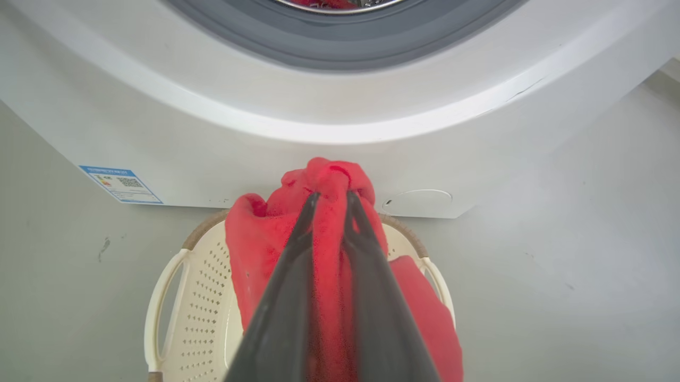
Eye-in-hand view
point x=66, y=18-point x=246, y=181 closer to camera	point x=66, y=18
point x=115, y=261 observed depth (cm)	41.9
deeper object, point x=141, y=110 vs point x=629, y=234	point x=629, y=234
